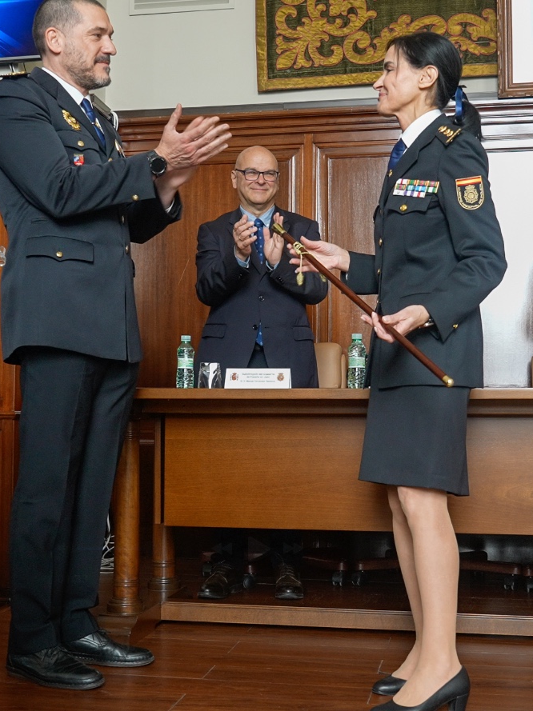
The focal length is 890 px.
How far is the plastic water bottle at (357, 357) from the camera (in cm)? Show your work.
Opposite edges: (358, 333), (356, 388)
True size ≈ 20.1 cm
Apparent size = sqrt((358 - 356)^2 + (388 - 333)^2) = 55 px
Depth = focal length * true size / apparent size = 890 * 20.1 / 55 = 325.3 cm
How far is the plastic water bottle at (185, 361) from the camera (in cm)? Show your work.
Opposite edges: (185, 335), (185, 388)
True size ≈ 19.1 cm
Apparent size = 388 - 335 = 53 px
Depth = focal length * true size / apparent size = 890 * 19.1 / 53 = 320.7 cm
